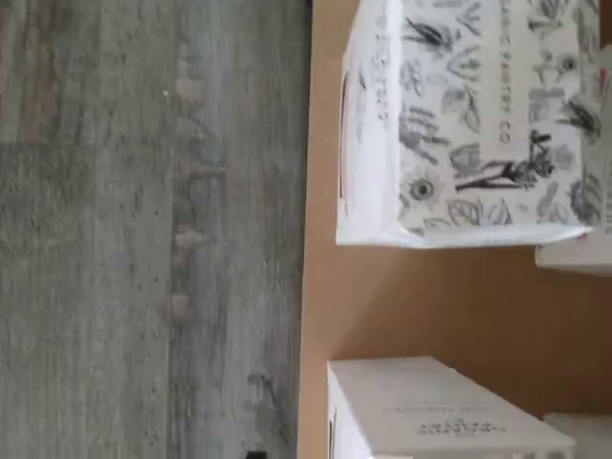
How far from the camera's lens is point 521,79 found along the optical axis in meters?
0.176

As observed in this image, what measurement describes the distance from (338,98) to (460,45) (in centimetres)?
18.9

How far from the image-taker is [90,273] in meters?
0.412

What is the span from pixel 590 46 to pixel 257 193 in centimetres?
27.8

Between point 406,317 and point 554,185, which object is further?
point 406,317

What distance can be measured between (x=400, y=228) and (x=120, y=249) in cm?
28.9

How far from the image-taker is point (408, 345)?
356mm

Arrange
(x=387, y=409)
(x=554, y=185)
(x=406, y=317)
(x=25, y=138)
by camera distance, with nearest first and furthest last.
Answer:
(x=554, y=185)
(x=387, y=409)
(x=406, y=317)
(x=25, y=138)

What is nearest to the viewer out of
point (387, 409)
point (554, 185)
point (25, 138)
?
point (554, 185)

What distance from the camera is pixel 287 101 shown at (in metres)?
0.431

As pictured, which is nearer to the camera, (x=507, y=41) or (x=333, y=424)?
(x=507, y=41)

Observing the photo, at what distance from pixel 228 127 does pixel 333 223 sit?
125 millimetres

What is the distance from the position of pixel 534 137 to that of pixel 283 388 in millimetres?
298

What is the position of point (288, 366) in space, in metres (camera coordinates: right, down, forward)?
(-0.019, 0.093, 0.424)

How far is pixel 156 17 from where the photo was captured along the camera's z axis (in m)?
0.425

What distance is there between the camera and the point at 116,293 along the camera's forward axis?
16.27 inches

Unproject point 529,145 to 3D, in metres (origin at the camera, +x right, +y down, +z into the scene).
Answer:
(0.065, -0.028, 0.174)

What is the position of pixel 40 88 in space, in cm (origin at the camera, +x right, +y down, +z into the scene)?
(-19.5, -10.8, 41.5)

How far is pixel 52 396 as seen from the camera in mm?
407

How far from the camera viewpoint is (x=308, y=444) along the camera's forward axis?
1.151ft

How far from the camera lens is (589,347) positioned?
35.9cm

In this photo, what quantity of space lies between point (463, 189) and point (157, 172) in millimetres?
295
